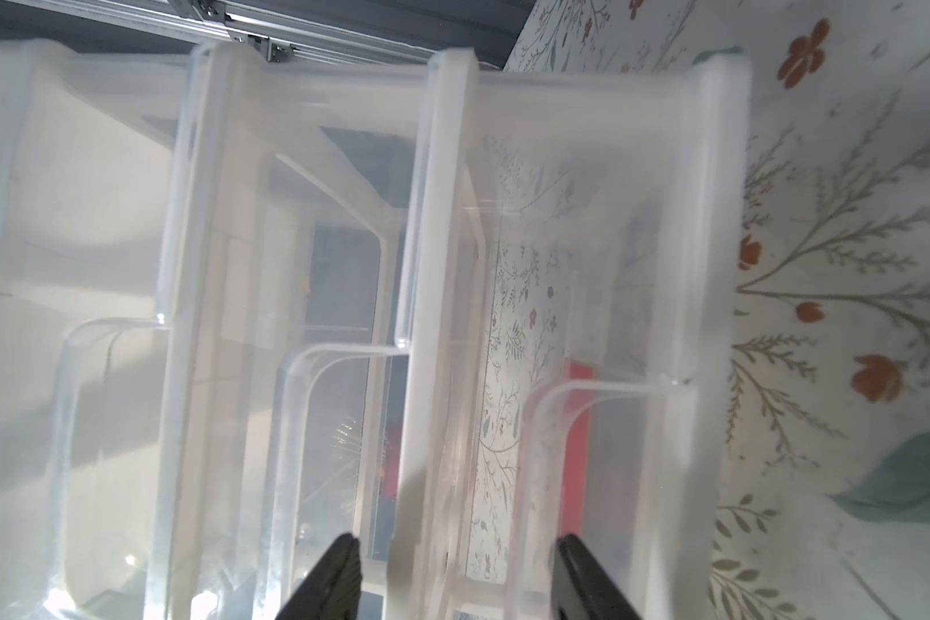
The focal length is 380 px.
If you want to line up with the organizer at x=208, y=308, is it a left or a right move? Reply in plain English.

Left, I think.

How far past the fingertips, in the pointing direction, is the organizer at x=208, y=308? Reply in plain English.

Still 3.4 centimeters.

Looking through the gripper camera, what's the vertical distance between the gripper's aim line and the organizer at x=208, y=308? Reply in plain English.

About 4.8 centimeters up.

